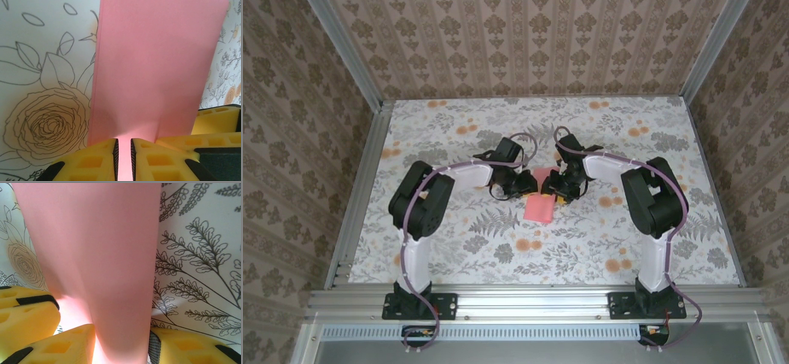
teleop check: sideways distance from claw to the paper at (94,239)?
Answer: left: 1.4 cm
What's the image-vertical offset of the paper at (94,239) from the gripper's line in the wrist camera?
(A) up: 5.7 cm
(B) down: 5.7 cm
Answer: (A) up: 5.7 cm
